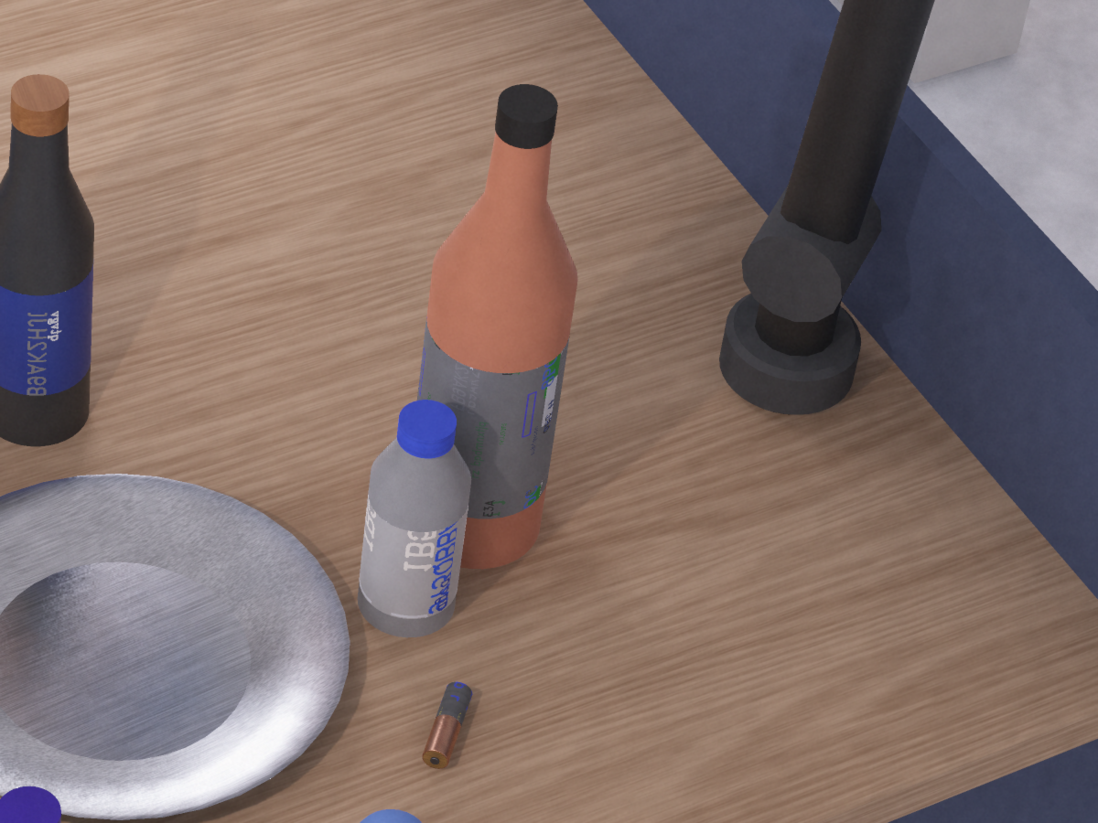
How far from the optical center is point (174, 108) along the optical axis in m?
2.273

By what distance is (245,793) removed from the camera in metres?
1.896

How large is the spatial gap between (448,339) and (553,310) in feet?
0.191

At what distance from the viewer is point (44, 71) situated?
2284 millimetres

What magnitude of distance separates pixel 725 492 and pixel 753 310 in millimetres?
121

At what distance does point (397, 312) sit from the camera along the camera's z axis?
85.21 inches

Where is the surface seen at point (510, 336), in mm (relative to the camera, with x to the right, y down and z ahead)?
(-20, -39, 1902)

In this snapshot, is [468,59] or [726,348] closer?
[726,348]

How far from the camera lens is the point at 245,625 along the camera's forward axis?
197.2cm

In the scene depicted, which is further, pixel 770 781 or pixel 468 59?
pixel 468 59

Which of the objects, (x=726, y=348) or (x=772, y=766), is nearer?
(x=772, y=766)

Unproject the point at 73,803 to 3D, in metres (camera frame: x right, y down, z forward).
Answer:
(-0.239, 0.197, 1.858)

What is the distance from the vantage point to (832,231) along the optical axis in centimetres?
205.5

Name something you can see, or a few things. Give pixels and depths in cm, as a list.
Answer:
- plate (157,646): 195.5 cm

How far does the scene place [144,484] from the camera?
2018mm

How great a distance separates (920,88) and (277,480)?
5.142ft

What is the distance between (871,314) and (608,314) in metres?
0.155

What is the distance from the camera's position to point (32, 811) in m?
1.718
